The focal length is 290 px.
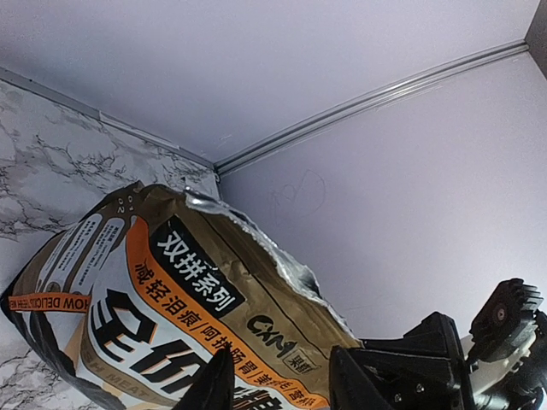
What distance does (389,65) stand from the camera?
0.566 meters

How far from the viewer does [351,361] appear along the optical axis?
79 millimetres

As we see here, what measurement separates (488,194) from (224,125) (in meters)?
0.632

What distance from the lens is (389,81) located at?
628mm

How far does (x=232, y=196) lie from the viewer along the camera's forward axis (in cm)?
78.3

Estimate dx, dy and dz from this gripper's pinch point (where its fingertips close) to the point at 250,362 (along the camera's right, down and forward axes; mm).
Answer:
(-18, 38, 64)

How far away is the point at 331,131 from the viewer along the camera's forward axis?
0.706 meters

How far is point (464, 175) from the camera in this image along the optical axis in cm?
57.0

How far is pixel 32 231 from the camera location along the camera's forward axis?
0.256 metres

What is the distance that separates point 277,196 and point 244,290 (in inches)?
23.63

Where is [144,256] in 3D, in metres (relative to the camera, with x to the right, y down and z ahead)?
(-0.063, 0.022, 0.125)

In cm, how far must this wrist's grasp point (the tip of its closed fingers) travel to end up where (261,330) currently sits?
5.9

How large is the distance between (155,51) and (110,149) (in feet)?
0.581

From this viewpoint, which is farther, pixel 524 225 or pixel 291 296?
pixel 524 225

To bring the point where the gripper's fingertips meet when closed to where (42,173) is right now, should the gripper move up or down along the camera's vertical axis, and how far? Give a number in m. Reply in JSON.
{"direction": "up", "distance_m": 0.102}

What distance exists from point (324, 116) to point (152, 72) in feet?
1.414

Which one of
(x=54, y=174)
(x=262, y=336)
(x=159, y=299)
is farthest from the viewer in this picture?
(x=54, y=174)

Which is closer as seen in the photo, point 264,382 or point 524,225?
point 264,382

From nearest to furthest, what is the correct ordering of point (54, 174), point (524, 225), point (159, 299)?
point (159, 299)
point (54, 174)
point (524, 225)

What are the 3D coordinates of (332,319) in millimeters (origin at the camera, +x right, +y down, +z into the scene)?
(29, 59, 147)

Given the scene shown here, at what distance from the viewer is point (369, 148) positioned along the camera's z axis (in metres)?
0.665

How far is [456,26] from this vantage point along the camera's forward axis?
46.3 cm

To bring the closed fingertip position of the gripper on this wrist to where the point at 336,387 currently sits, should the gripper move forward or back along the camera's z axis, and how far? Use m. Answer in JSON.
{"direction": "back", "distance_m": 0.017}

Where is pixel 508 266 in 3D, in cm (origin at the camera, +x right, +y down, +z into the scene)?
(51.9, 12.7, 50.2)

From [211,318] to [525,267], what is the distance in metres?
0.694

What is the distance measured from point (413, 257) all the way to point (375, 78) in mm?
423
